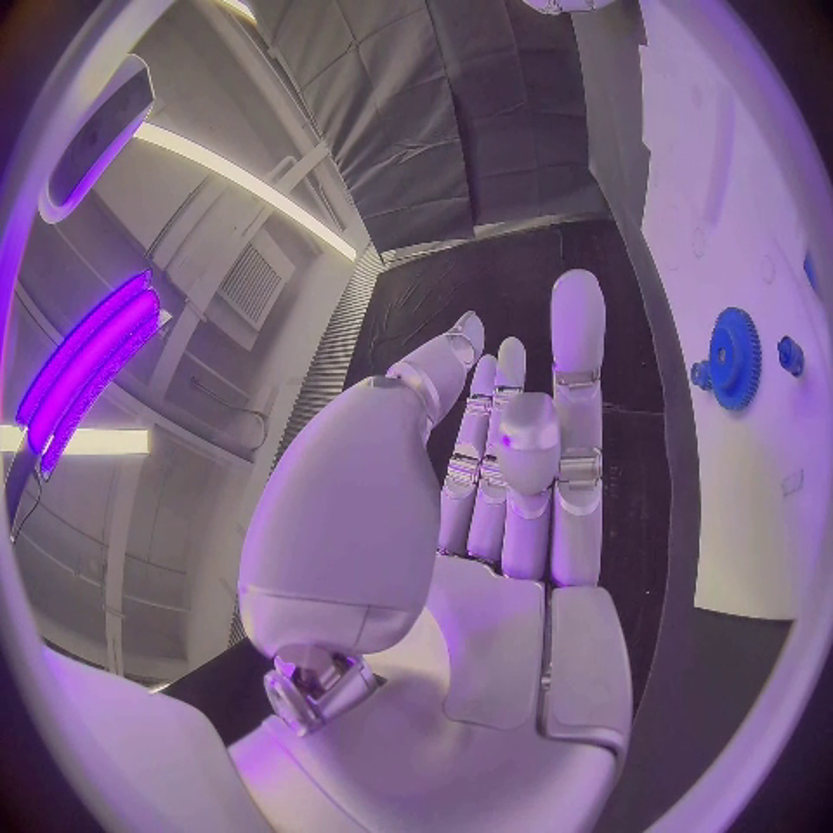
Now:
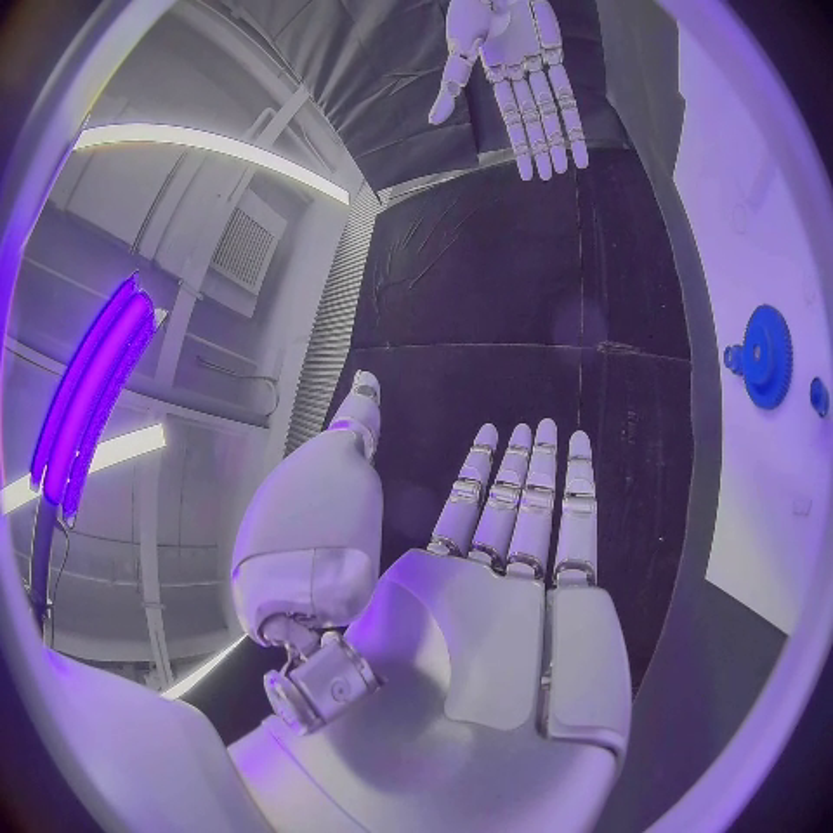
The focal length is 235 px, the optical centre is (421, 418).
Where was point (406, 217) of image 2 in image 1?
[405, 279]
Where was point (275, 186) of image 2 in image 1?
[287, 231]
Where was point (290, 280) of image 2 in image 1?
[291, 323]
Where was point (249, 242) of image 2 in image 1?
[257, 278]
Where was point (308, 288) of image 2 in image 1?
[307, 335]
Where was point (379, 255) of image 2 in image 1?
[377, 312]
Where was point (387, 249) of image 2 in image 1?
[385, 306]
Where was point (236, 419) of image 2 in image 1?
[223, 447]
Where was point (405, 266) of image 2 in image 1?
[400, 324]
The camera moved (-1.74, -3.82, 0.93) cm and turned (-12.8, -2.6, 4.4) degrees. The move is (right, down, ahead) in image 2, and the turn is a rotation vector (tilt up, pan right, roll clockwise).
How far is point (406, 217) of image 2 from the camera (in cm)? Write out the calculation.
In image 1: (405, 279)
Lens distortion: too large to triangulate
Depth ~ 107.8 cm
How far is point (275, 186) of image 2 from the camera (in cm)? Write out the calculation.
In image 1: (287, 231)
Lens distortion: too large to triangulate
Depth ~ 138.7 cm
